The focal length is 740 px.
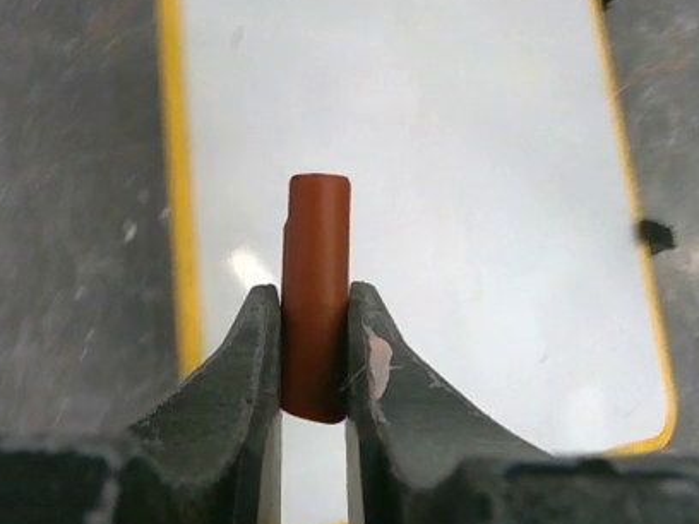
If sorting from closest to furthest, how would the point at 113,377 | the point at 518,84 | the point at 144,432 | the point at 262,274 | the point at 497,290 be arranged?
the point at 144,432 → the point at 262,274 → the point at 497,290 → the point at 518,84 → the point at 113,377

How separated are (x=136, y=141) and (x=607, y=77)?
0.281 meters

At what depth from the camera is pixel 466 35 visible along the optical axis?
0.345 m

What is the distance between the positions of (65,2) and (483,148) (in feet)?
0.976

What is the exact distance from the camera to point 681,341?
42.6 cm

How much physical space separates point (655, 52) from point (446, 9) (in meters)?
0.181

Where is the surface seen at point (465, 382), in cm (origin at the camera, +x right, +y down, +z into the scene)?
(4.6, 4.8, 30.1)

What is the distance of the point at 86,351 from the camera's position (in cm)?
43.0

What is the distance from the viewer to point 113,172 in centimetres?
44.5

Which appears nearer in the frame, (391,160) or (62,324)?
(391,160)

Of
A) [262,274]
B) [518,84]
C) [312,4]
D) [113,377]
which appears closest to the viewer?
[262,274]

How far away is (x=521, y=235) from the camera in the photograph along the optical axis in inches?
13.51

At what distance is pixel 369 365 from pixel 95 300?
1.198 ft

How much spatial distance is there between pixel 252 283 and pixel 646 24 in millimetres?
336

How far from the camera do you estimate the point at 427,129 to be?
315mm

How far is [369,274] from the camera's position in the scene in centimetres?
28.0

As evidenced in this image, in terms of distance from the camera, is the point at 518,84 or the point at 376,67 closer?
the point at 376,67

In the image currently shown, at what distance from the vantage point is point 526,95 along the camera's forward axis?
1.205 ft

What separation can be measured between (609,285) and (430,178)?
12.7 centimetres

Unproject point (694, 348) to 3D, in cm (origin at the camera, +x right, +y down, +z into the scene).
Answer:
(19.4, 4.8, 42.6)

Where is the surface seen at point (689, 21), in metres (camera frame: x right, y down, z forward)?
(0.210, -0.149, 0.453)

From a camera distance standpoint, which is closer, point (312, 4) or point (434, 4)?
point (312, 4)

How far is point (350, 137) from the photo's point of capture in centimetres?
28.6
